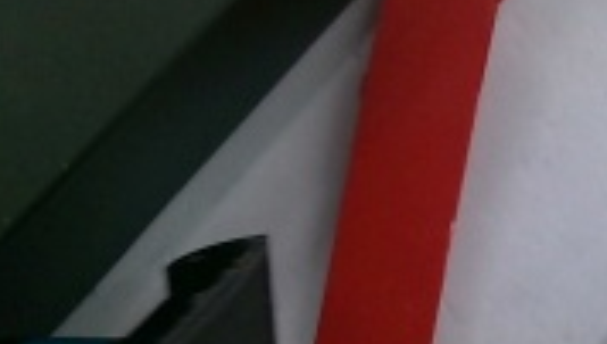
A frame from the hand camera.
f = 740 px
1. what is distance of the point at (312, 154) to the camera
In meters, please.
0.120 m.
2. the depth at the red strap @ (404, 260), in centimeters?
10.4 cm.
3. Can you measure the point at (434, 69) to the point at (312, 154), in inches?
0.9 in.
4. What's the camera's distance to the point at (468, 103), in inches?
4.2 in.
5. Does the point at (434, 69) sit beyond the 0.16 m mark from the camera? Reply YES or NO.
NO.
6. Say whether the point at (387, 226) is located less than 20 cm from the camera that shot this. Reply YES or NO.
YES.
